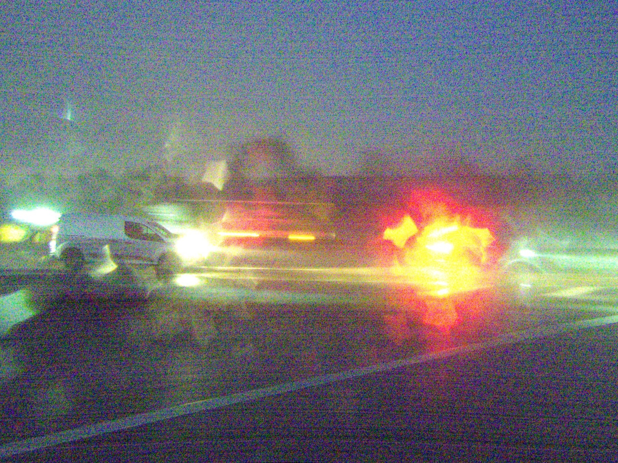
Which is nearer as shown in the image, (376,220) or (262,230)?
(262,230)

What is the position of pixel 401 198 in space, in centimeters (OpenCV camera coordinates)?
(1437, -496, 6053)

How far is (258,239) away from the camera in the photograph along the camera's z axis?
2563 centimetres

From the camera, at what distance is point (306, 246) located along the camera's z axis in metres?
24.2

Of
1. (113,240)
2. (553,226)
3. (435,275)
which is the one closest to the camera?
(113,240)

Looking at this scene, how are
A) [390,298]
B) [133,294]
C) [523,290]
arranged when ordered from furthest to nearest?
[523,290] → [390,298] → [133,294]

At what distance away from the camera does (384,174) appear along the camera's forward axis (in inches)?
2598

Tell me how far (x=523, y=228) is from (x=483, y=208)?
6.20m

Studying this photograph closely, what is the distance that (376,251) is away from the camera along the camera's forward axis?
2481 centimetres

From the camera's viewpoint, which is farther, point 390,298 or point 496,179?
point 496,179

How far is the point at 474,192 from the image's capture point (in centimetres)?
6388

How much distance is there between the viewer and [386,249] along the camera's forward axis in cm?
2491

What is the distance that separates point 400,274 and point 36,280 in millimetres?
9854

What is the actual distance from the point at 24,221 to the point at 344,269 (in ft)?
35.4

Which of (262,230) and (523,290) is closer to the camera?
(523,290)

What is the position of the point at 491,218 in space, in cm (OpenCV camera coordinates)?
(2676, -186, 5725)

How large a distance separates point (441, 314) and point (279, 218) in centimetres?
2979

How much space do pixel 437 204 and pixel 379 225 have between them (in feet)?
30.3

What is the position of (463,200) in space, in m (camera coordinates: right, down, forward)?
(25.24, -4.85, 63.64)

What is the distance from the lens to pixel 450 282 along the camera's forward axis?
10.9m

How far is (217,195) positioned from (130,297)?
96.5 feet

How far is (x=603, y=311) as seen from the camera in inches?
286

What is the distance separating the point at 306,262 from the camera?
1679 centimetres
